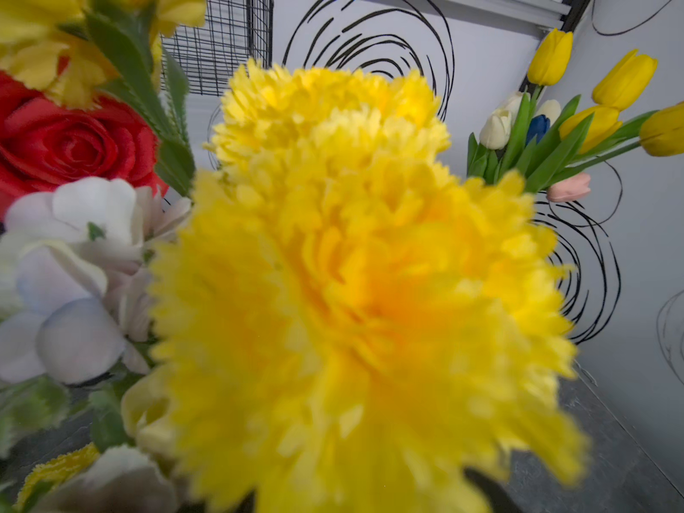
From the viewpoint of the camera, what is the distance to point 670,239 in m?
0.40

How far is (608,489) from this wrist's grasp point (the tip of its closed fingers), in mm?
499

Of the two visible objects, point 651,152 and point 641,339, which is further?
point 641,339

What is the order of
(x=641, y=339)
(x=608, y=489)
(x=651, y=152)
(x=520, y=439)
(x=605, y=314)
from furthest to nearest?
(x=605, y=314)
(x=641, y=339)
(x=608, y=489)
(x=651, y=152)
(x=520, y=439)

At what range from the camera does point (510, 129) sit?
1.064 ft

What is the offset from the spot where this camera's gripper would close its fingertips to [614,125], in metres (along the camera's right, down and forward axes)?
(0.245, -0.163, 0.160)

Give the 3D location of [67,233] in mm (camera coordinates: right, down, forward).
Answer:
(-92, -7, 99)

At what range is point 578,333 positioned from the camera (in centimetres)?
53.0

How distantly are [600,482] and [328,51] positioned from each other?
2.230ft

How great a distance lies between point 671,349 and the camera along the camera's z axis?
1.349 ft

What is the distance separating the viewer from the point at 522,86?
56.5 cm

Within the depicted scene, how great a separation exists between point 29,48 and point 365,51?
0.46 meters

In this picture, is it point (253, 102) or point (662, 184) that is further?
point (662, 184)

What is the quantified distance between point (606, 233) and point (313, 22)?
56.5 cm

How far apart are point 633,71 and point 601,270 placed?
0.36 m

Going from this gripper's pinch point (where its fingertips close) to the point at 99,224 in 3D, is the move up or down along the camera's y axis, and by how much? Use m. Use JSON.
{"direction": "up", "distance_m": 0.062}

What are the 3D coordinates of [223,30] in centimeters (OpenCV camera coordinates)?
(-14.9, -26.8, 37.2)

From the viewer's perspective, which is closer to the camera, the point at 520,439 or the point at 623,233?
the point at 520,439

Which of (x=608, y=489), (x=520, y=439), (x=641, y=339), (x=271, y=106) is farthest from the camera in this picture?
(x=641, y=339)

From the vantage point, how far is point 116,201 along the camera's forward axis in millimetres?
106

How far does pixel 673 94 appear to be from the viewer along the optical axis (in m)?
0.39

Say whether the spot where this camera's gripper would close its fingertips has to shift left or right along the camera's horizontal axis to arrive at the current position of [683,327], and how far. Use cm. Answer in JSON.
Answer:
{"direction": "right", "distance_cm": 49.1}

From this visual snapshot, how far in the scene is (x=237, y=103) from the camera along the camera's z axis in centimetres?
8.7

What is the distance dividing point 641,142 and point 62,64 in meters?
0.35

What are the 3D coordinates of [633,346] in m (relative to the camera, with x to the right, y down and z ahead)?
(0.479, 0.139, 0.454)

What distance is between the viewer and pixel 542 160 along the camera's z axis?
0.30m

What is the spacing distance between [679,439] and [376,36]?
0.73m
